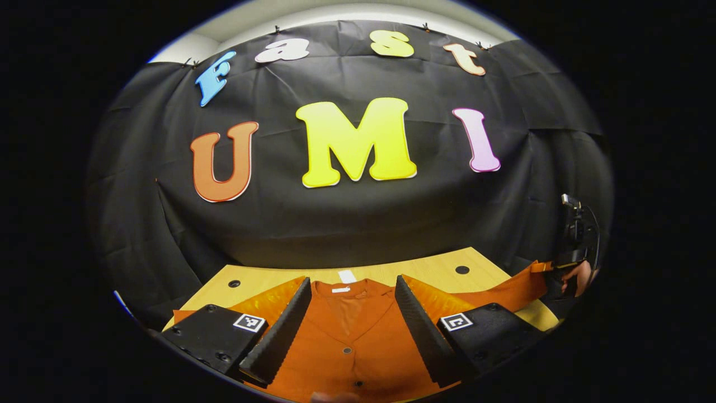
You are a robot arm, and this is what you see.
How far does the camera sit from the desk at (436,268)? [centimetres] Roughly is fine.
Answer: 58 cm
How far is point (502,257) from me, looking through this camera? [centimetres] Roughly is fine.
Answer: 68 cm
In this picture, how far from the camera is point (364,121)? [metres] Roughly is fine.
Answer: 0.51 m
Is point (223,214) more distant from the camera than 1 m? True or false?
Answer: false
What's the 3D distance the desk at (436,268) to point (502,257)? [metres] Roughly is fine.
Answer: 0.49 m
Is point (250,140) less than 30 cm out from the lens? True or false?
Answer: false
